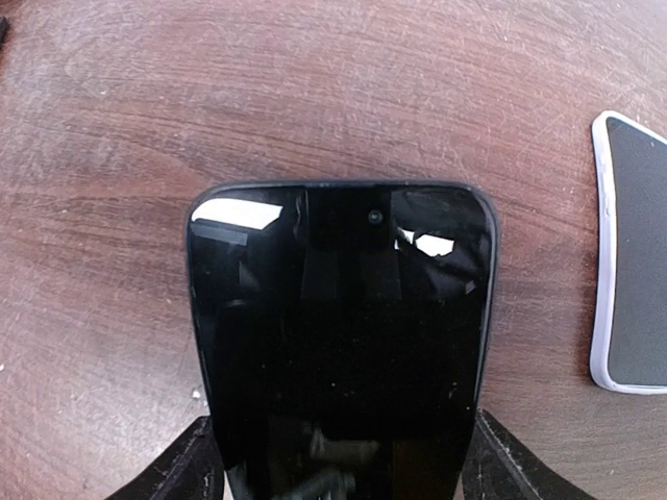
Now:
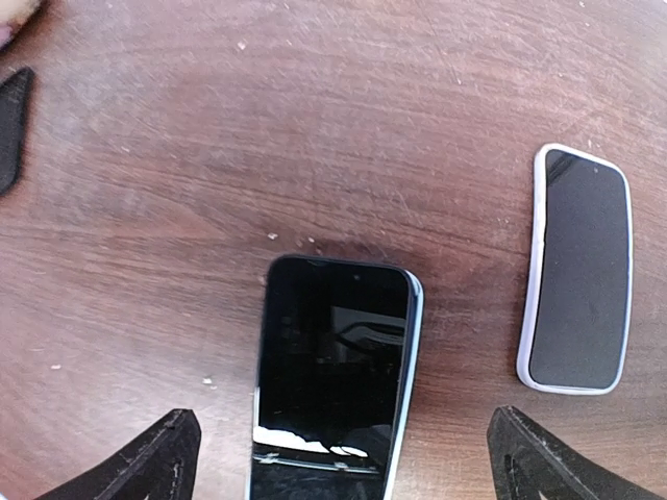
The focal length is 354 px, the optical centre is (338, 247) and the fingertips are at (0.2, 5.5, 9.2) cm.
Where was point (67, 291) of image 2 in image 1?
[16, 268]
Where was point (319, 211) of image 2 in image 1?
[353, 165]
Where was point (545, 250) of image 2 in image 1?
[617, 224]
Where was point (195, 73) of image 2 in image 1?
[194, 10]
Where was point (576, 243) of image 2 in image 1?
[644, 219]
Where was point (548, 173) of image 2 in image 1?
[610, 141]
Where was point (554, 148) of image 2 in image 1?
[612, 116]
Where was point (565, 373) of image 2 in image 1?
[643, 369]
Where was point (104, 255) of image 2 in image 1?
[63, 222]
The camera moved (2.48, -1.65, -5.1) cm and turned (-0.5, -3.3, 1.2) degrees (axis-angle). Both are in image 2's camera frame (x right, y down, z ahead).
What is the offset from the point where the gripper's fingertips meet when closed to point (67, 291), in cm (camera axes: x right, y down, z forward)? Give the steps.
In image 1: (16, 268)
Lens distortion: too large to triangulate
Depth ≈ 19.2 cm
Right of the camera ≈ -18.6 cm
Down from the camera ≈ 3.0 cm
From the fingertips = (right, down, depth) - fingertips = (-18.6, 3.0, 19.2) - (0.2, 5.5, 9.2) = (-18.8, -2.5, 10.0) cm
Between the fingers? no
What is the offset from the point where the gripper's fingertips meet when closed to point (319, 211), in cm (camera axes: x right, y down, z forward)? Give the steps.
In image 1: (353, 165)
Lens distortion: small
With the camera's turn undone = (353, 165) rotated by (0.5, 3.3, -1.2) degrees = (372, 161)
Shift in x = 372 - 319 = 53 px
Pixels from centre = 372 - 338 = 34 px
Depth = (focal length · move right - pixels from centre · move ahead) / shift = (354 · 2.48 - 34 · (-5.1)) / 53 = (877.92 - (-173.4)) / 53 = 1051.32 / 53 = 19.8 cm
Right of the camera = (x - centre x) · depth / focal length = (319 - 338) · 19.8 / 354 = -1.1 cm
Down from the camera = (y - centre y) · depth / focal length = (211 - 247) · 19.8 / 354 = -2.0 cm
From the fingertips = (right, down, depth) - fingertips = (-1.1, -2.0, 19.8) - (0.2, 5.5, 9.2) = (-1.3, -7.5, 10.6) cm
Between the fingers? no
